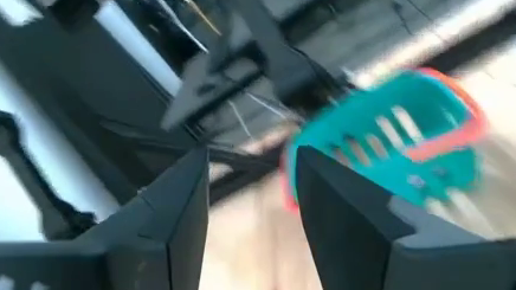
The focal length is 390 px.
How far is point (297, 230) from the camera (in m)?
0.567
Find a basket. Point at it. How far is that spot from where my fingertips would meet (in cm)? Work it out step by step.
Where the fingertips would meet: pixel (257, 161), depth ≈ 10.9 cm
Basket: pixel (400, 131), depth ≈ 54.2 cm
Ahead = object depth − fingertip depth = 54.2 − 10.9 = 43.3 cm
Right of the fingertips ≈ 24.5 cm
Down from the fingertips ≈ 3.3 cm
Total distance = √(ahead² + right² + down²) = √(43.3² + 24.5² + 3.3²) = 49.9 cm
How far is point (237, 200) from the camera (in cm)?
74.1
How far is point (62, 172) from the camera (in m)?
3.142
